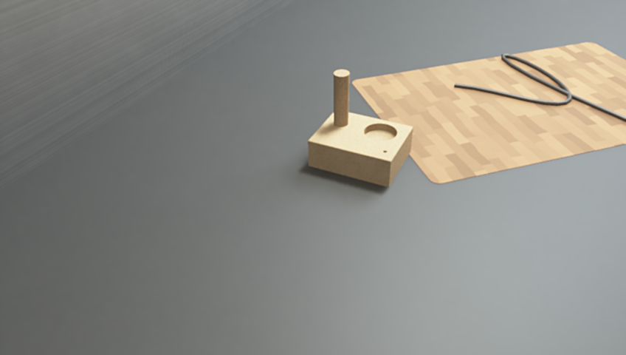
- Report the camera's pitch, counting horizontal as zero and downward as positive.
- 37°
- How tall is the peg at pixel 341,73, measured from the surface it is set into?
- 6.1cm
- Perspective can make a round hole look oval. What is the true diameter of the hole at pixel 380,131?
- 3.6cm
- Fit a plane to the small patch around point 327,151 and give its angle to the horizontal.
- 90°
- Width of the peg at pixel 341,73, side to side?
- 1.6cm
